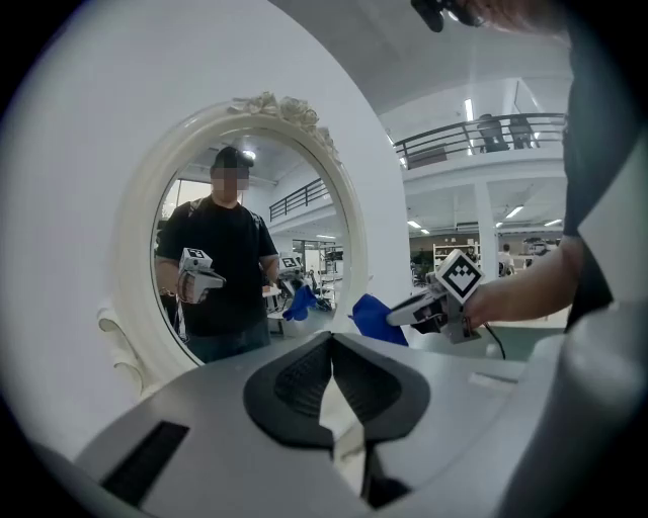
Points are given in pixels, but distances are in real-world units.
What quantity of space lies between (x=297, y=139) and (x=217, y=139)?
0.19m

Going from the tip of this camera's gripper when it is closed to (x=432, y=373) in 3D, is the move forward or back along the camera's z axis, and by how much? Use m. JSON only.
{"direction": "back", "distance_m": 0.064}

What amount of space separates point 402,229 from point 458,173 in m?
2.34

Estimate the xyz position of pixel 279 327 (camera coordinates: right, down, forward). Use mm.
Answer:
(-785, 1188, 2440)

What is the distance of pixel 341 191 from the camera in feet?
1.38

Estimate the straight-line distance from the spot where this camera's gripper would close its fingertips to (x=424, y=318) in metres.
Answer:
0.21

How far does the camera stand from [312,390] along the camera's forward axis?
0.260 ft

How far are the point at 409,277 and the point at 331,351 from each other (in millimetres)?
1082

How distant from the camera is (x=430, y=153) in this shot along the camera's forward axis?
7.448 ft

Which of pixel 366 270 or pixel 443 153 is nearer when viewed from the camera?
pixel 366 270

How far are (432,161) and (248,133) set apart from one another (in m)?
3.39

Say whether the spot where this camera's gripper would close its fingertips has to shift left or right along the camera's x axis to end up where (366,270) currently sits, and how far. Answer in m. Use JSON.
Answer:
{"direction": "right", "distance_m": 0.119}

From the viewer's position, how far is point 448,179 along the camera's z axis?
2.04m

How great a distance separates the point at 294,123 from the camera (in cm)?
27.7

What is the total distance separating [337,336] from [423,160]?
3.57 m

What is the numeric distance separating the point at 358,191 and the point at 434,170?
8.908 ft

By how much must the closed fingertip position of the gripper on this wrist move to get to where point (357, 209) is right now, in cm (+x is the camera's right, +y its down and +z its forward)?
(8.9, -20.0, 33.3)

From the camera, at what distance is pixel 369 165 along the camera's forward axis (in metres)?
0.58

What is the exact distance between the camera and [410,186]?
2.52 metres

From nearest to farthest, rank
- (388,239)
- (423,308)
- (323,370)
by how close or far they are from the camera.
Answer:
(323,370)
(423,308)
(388,239)

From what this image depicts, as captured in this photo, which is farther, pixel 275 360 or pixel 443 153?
pixel 443 153

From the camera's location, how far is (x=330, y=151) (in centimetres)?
35.8

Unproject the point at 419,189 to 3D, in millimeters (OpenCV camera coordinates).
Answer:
(1739, -1277, 2431)

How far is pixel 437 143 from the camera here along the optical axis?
214.7 centimetres

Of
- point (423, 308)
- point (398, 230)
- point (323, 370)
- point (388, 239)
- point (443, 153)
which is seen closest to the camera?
point (323, 370)

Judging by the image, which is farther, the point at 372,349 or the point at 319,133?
the point at 319,133

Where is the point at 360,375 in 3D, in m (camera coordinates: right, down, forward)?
(0.020, 0.066, 0.072)
